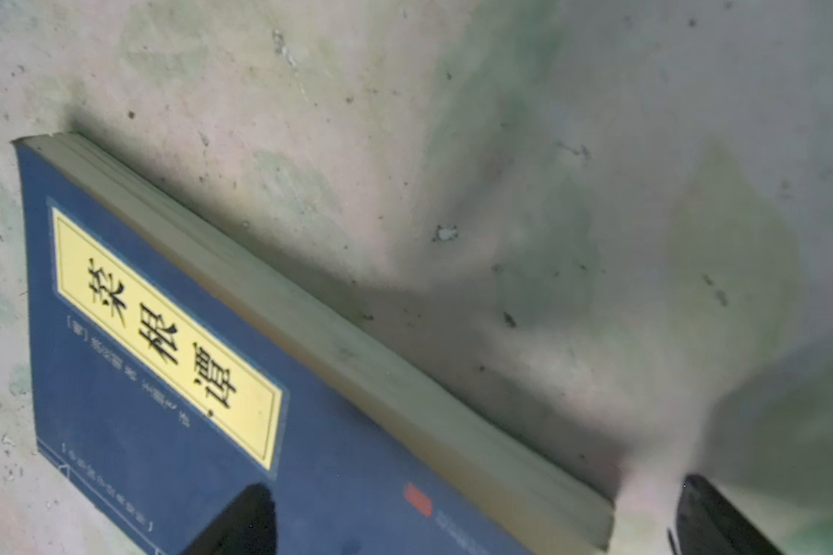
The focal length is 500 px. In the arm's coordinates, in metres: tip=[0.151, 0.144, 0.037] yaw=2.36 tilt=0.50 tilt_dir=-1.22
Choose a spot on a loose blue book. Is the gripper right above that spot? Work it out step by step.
Loose blue book: pixel (177, 372)
Spot straight below the gripper: (484, 468)
Offset right in the picture ≈ -0.088 m
Offset up in the picture ≈ 0.001 m
Picture right, in the arm's axes = (cos(yaw), sin(yaw)) = (cos(2.36), sin(2.36)) = (-0.710, 0.704)
Picture up, in the arm's axes = (-sin(yaw), cos(yaw)) = (-0.704, -0.710)
Move = offset right × picture right + offset up × picture up = -0.088 × (-0.710, 0.704) + 0.001 × (-0.704, -0.710) = (0.062, -0.063) m
New position = tip + move = (0.151, 0.144) + (0.062, -0.063) = (0.213, 0.081) m
Length of the move = √(0.062² + (-0.063)²) = 0.088 m
Lined up (within 0.02 m)? 0.088 ≥ 0.02, so no
